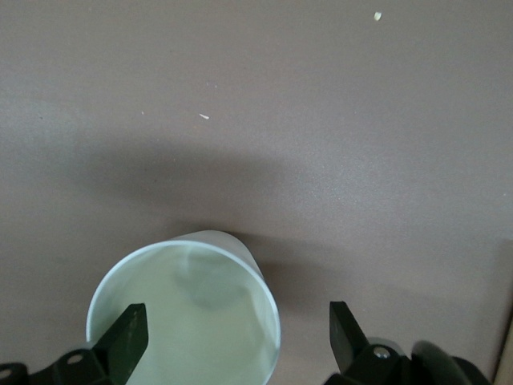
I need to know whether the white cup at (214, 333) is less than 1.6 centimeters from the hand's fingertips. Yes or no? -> No
